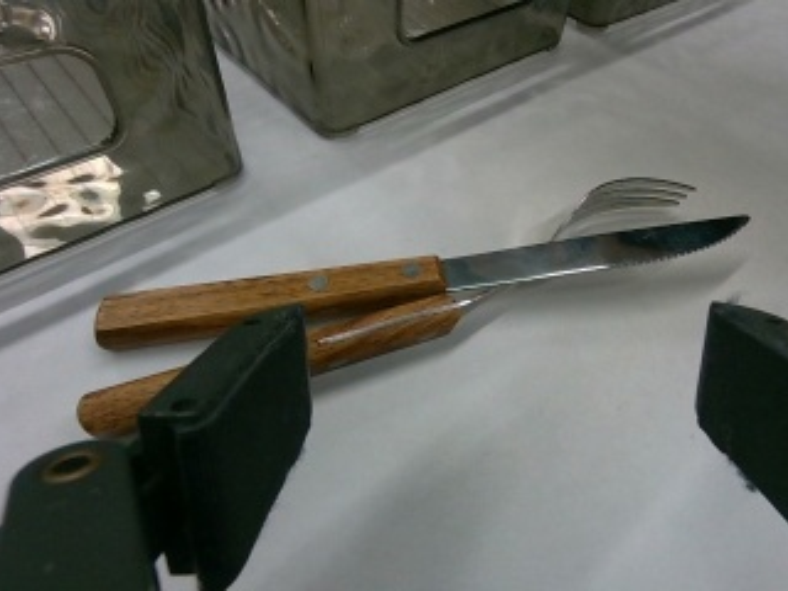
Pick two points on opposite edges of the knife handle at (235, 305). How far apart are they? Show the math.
Actual span ≈ 9.7 cm
Edges: (94, 325), (443, 278)
Span in the image = √((443 − 94)² + (325 − 278)²) = 352 px
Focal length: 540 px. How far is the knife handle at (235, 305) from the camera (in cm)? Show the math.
Distance = focal length × actual span ÷ span in the image = 540 × 9.7 ÷ 352 = 14.9 cm
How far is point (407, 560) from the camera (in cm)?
12.6
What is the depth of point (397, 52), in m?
0.21
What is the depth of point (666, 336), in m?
0.17
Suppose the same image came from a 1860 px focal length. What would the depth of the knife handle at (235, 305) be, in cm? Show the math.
Distance = focal length × actual span ÷ span in the image = 1860 × 9.7 ÷ 352 = 51.3 cm
